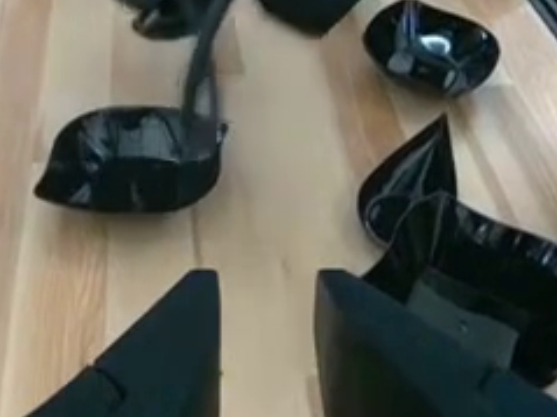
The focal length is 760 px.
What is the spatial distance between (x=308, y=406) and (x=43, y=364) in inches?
4.59

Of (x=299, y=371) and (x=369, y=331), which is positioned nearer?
(x=369, y=331)

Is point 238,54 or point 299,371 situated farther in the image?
point 238,54

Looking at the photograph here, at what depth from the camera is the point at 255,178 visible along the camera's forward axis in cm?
42.4

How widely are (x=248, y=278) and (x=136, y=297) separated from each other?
5.5cm

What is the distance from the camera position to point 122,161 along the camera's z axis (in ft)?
1.250

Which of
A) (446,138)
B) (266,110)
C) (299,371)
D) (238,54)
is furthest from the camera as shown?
(238,54)

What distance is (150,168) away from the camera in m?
0.381

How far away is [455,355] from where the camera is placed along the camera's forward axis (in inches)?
3.17

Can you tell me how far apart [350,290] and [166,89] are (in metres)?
0.392

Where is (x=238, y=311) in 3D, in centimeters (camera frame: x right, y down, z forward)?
(-2.0, 4.8, 35.8)

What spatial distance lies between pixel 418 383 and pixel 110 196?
1.030ft

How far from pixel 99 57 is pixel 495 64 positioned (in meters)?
0.255

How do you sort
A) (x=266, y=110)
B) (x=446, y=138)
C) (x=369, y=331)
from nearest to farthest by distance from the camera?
(x=369, y=331), (x=446, y=138), (x=266, y=110)

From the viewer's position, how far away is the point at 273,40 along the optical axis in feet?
1.720

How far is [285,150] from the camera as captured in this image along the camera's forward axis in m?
0.443

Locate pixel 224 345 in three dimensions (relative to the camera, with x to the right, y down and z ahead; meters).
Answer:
(-0.025, 0.062, 0.344)

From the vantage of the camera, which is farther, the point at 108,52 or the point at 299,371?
the point at 108,52

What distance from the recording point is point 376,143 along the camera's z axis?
45.6 centimetres

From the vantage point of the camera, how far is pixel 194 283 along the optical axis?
9.9 centimetres

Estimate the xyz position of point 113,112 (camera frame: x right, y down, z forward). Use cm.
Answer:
(-9.1, -5.2, 40.2)

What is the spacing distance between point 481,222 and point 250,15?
253 millimetres

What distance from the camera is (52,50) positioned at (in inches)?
19.31
